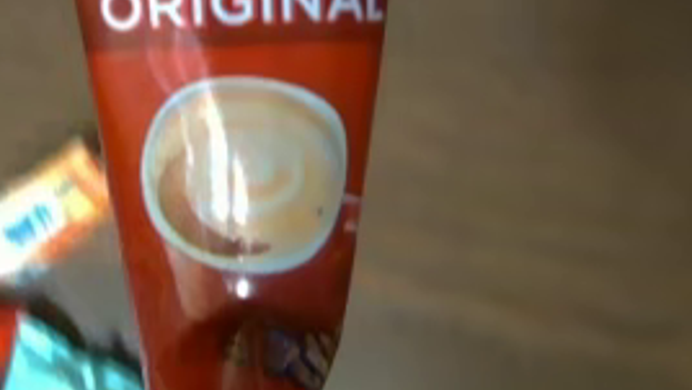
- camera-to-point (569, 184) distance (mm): 422
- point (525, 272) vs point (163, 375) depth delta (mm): 340
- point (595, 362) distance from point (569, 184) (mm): 86
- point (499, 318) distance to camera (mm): 416
